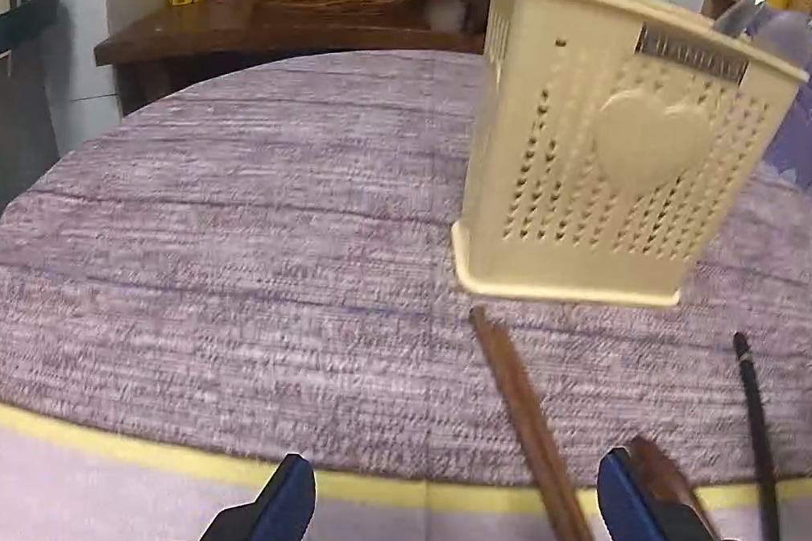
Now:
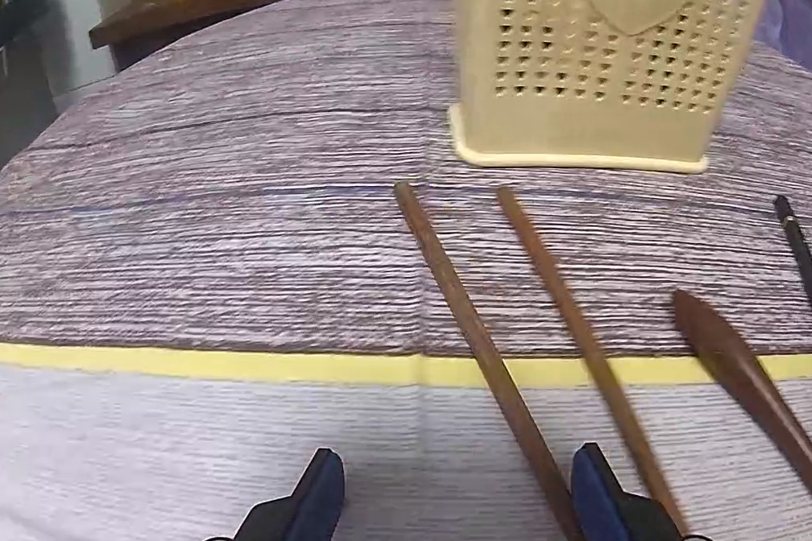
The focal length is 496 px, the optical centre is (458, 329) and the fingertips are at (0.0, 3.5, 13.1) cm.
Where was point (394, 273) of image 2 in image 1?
[403, 402]
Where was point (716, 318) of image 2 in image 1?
[667, 462]
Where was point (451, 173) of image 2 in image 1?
[453, 301]
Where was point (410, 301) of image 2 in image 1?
[417, 431]
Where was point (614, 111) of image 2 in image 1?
[604, 257]
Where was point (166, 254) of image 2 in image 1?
[190, 352]
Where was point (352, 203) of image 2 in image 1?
[365, 324]
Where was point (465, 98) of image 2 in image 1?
[470, 224]
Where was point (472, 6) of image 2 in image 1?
[493, 155]
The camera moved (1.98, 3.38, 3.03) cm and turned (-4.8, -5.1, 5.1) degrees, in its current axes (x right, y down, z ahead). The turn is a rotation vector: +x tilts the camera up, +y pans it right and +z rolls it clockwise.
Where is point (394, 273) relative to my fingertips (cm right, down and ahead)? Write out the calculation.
Match in image 1: (403, 402)
Lens distortion: small
Corrected for the turn = (403, 402) rotated by (4.8, 5.1, -5.1) degrees = (452, 362)
Parallax in y = 362 - 273 = 89 px
Pixels from centre = 362 - 329 = 33 px
Depth = (focal length × move down - pixels from centre × move ahead) / parallax = (496 × 3.38 - 33 × 3.03) / 89 = (1676.48 - 99.99) / 89 = 1576.49 / 89 = 17.7 cm
Right of the camera = (x - centre x) × depth / focal length = (394 - 458) × 17.7 / 496 = -2.3 cm
Down from the camera = (y - centre y) × depth / focal length = (273 - 329) × 17.7 / 496 = -2.0 cm
Offset = (right, down, depth) - fingertips = (-2.3, -2.0, 17.7) - (0.0, 3.5, 13.1) = (-2.3, -5.5, 4.6) cm
Would the fingertips close on that exact spot? no
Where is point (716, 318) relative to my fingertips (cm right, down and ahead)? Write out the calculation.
Match in image 1: (667, 462)
Lens distortion: too large to triangulate
Depth ≈ 15.0 cm
Right of the camera ≈ 8.6 cm
Down from the camera ≈ -0.4 cm
Offset = (right, down, depth) - fingertips = (8.6, -0.4, 15.0) - (0.0, 3.5, 13.1) = (8.6, -3.9, 1.9) cm
Would the fingertips close on that exact spot? no
